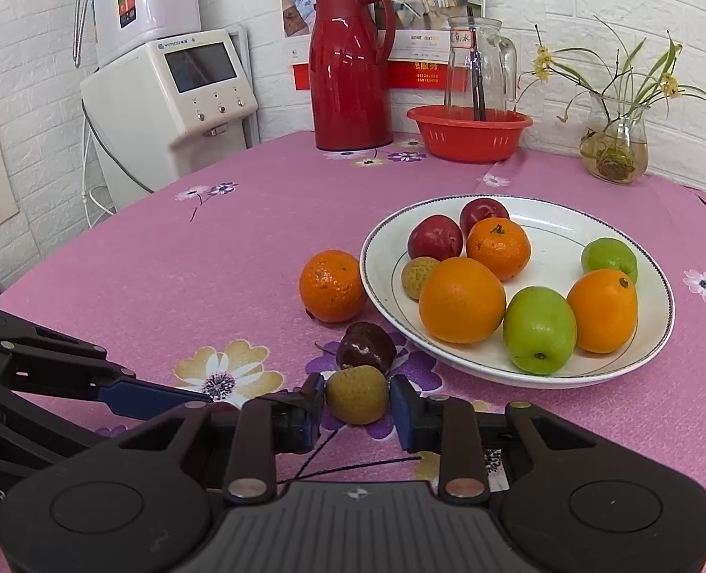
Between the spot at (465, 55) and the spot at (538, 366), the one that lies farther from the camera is the spot at (465, 55).
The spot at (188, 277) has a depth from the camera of 11.3 in.
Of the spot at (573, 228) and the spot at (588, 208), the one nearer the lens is the spot at (573, 228).
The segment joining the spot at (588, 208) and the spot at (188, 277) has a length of 15.7 in.
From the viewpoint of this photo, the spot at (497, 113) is 17.7 in away.
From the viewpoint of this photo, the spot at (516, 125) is 16.3 in away.
